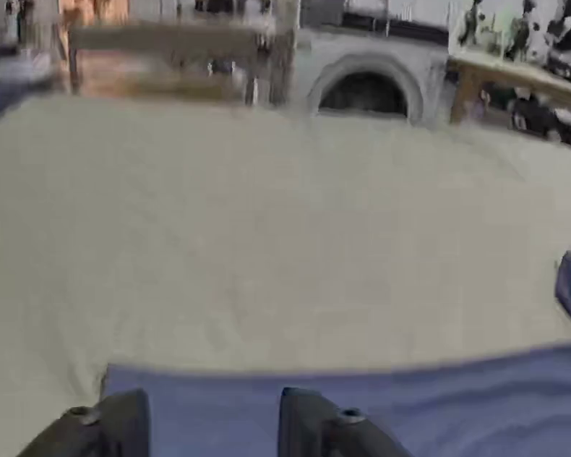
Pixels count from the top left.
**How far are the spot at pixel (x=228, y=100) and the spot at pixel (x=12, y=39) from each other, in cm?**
approx. 260.1 cm

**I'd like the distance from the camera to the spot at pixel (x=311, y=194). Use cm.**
approx. 58.2 cm

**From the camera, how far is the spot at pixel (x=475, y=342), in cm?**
approx. 36.7 cm

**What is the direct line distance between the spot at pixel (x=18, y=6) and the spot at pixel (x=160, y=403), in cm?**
approx. 371.9 cm

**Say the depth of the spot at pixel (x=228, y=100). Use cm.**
approx. 159.1 cm

